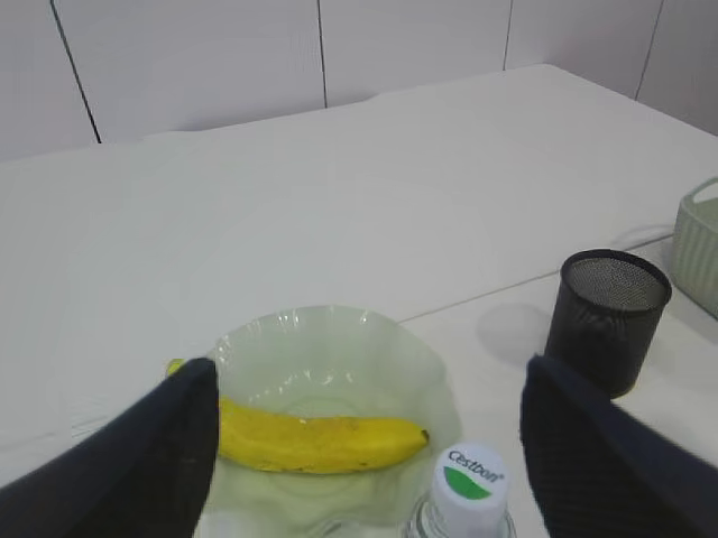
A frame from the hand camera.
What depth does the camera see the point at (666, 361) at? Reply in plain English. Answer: The scene depth at the point at (666, 361) is 20.2 inches.
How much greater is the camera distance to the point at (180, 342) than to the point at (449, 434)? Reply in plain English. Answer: Behind the point at (449, 434), at a greater camera distance, sits the point at (180, 342), by 4.3 inches.
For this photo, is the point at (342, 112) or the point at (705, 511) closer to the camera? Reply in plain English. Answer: Comparing how far the point at (342, 112) and the point at (705, 511) are from the camera, the nearer is the point at (705, 511).
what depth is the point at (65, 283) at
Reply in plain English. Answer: The depth of the point at (65, 283) is 24.8 inches.
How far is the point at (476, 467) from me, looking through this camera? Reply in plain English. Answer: From where the picture was taken, the point at (476, 467) is about 9.2 inches away.
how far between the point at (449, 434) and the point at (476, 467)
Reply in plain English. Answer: A straight line from the point at (449, 434) to the point at (476, 467) would be 8.4 inches long.
